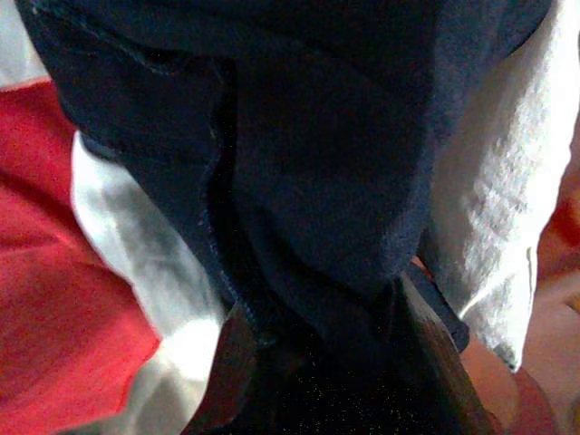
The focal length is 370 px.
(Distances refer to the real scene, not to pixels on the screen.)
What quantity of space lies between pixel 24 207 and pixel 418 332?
0.965 ft

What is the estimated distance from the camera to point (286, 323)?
62 millimetres

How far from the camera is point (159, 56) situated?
0.070 meters

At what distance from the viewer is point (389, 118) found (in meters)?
0.057

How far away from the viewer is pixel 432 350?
0.062 meters

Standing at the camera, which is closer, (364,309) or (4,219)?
(364,309)

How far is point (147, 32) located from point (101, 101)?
39 mm

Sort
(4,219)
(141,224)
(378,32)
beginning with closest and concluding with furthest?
1. (378,32)
2. (141,224)
3. (4,219)

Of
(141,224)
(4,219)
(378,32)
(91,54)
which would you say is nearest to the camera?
(378,32)

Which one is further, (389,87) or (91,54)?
(91,54)

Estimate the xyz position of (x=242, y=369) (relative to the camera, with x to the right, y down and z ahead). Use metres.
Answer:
(-0.008, 0.025, 0.059)

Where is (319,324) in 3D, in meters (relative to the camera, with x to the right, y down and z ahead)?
(0.005, 0.019, 0.061)

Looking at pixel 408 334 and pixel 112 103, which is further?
pixel 112 103

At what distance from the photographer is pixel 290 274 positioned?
0.062 m

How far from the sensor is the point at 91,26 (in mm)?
70

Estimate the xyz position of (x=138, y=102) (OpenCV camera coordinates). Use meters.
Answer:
(-0.037, -0.027, 0.089)

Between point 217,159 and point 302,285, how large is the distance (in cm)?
2.7

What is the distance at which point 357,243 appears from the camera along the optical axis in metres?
0.060

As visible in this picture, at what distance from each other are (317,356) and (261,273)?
17 millimetres

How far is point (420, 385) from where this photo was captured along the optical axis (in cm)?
6.0

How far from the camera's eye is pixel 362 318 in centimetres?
6.2
